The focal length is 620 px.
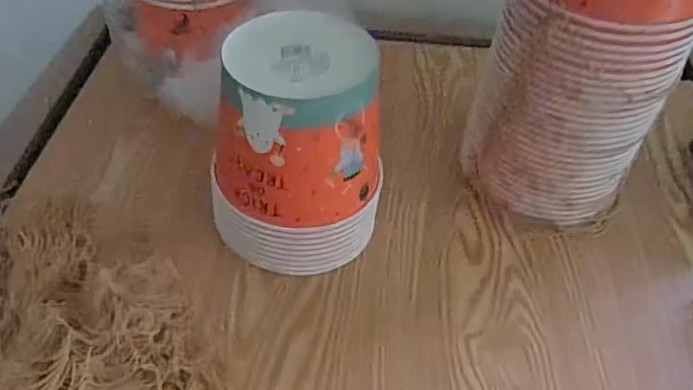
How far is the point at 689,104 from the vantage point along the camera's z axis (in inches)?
32.15

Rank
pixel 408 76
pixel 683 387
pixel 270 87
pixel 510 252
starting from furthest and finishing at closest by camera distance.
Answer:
pixel 408 76, pixel 510 252, pixel 683 387, pixel 270 87

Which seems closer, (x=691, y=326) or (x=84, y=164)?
(x=691, y=326)

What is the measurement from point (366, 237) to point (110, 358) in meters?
0.265

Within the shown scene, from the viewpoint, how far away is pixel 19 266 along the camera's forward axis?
1.683 ft

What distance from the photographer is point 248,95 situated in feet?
1.547

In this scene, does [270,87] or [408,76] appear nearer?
[270,87]

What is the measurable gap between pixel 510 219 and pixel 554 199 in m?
0.049

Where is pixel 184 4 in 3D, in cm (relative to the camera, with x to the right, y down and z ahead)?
(-18.2, -21.4, 67.9)

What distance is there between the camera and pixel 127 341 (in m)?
0.471

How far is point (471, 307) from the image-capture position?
583mm

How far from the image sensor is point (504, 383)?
53.0 centimetres

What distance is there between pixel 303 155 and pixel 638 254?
0.370 m

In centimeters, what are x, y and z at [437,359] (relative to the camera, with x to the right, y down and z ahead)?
(7.7, 14.1, 53.9)

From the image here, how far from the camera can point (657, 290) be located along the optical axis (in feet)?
2.031

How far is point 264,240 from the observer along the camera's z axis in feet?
1.887

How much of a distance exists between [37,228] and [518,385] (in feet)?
1.489

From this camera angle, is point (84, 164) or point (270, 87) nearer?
point (270, 87)

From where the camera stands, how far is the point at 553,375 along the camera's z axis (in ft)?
1.778

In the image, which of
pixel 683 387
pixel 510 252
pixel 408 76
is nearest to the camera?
pixel 683 387

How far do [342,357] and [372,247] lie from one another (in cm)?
12.5

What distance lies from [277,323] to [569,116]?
317 millimetres

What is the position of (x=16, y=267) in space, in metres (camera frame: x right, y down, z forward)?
(-0.287, 0.063, 0.511)
